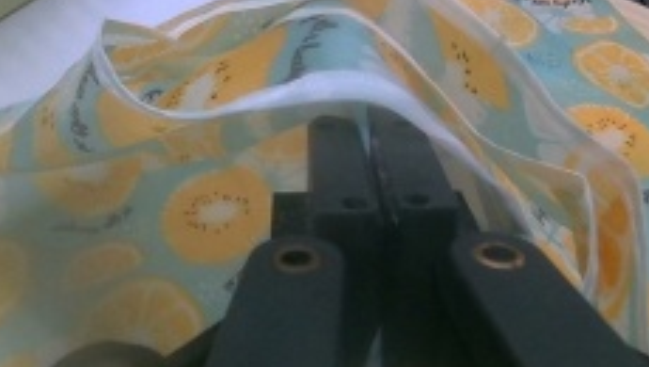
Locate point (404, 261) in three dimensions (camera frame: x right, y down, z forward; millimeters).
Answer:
(10, 10, 80)

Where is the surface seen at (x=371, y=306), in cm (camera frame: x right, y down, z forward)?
(0.6, 1.6, 8.3)

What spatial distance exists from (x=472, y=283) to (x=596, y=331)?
0.013 meters

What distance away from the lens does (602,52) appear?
1.060 feet

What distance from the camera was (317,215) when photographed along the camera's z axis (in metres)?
0.080

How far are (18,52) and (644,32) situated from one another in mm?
351

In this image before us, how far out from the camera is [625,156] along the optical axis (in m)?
0.278

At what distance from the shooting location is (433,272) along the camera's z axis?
8.0 cm

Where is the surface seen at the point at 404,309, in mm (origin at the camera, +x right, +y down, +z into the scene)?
(10, 16, 82)

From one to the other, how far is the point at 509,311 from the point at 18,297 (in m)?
0.210

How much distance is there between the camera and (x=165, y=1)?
0.345m

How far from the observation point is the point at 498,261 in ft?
0.240

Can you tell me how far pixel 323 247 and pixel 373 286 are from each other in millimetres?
13

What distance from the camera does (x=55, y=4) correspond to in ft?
1.133

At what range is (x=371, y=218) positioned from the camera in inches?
3.16

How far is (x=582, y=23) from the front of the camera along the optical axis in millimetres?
340
